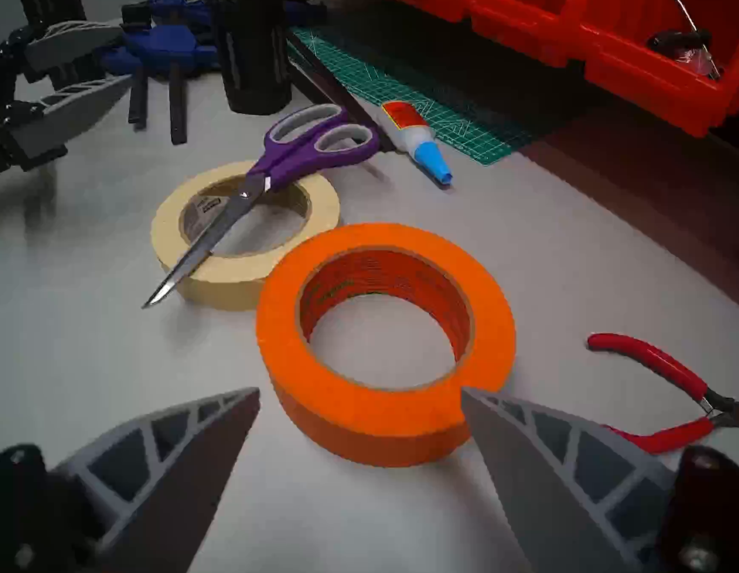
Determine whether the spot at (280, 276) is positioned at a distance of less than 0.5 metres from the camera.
yes
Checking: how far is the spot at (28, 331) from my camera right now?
around 0.217 metres
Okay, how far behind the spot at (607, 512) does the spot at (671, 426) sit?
around 0.115 metres
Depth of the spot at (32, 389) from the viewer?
around 0.193 metres
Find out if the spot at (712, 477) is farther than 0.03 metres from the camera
yes
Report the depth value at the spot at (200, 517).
around 0.087 metres
